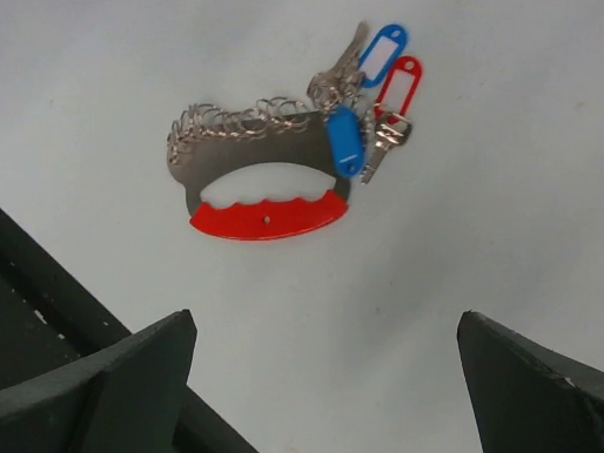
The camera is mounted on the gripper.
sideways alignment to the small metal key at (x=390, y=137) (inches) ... right: 1.7
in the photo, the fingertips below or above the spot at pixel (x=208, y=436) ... above
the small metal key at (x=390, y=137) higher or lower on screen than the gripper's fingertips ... higher
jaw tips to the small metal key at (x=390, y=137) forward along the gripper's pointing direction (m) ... 0.193
